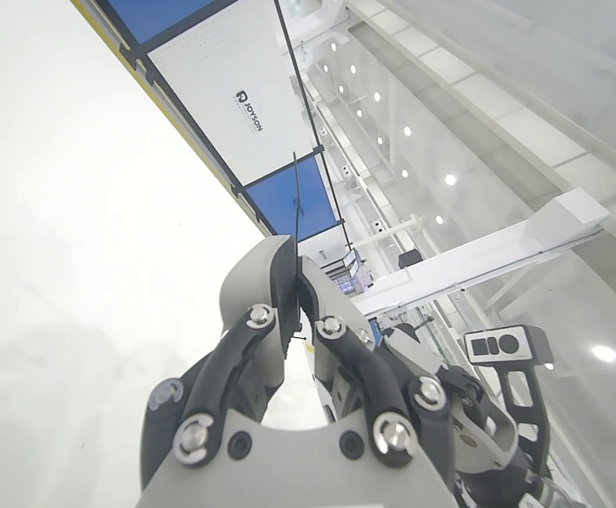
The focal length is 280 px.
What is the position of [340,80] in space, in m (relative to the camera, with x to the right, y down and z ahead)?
(0.864, -4.592, 7.096)

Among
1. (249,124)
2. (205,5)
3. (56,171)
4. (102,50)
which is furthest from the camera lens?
(249,124)

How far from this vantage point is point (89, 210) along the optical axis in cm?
19.4

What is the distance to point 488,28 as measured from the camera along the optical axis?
4.12 meters

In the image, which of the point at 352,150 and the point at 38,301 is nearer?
the point at 38,301

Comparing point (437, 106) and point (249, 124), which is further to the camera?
point (437, 106)

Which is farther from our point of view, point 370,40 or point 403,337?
point 370,40

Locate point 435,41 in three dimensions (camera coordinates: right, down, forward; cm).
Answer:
(237.3, -397.6, 505.2)

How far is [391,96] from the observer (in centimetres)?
599.9

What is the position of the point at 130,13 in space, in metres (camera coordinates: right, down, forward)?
(-1.044, -1.415, 1.486)

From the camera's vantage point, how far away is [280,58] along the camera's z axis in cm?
195.4

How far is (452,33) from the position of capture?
15.389 feet

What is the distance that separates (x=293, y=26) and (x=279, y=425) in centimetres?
866.5

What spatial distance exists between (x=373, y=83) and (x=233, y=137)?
544.2cm

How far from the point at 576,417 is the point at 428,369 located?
576.1cm

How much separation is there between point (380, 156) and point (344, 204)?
1.62m

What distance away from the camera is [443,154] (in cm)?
527.8

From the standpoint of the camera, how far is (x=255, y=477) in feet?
0.20

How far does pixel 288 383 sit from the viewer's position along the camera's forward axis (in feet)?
1.53

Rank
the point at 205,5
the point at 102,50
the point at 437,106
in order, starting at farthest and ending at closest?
the point at 437,106, the point at 205,5, the point at 102,50

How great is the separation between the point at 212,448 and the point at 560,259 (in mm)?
4978

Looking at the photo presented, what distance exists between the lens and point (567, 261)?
3.60m

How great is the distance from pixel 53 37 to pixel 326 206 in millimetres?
3337
